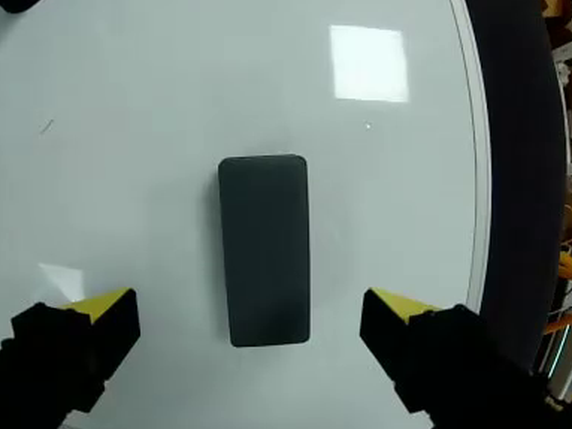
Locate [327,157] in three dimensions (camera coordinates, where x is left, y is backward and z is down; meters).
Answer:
(-0.028, -0.202, -0.036)

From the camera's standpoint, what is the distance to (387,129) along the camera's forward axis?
0.666 ft

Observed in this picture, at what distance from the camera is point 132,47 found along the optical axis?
0.597 ft

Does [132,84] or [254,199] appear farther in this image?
[132,84]

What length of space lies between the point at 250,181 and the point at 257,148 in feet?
0.14

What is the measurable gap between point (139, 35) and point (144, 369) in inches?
10.22

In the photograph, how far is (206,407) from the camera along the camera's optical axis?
222 millimetres

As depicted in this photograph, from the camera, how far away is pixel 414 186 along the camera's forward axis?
210 mm

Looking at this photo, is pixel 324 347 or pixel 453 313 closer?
pixel 453 313

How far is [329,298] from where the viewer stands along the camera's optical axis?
0.21 meters

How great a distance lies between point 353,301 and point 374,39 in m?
0.19

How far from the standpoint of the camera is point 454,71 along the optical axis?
7.96 inches

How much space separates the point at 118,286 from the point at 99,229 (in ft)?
0.14

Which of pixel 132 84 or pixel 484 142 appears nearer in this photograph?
pixel 132 84

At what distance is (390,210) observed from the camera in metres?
0.21

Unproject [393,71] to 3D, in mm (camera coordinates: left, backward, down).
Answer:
(-80, -199, -99)

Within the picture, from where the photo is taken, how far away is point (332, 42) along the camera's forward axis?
0.19 meters

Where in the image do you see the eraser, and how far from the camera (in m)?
[265, 245], 0.169 m
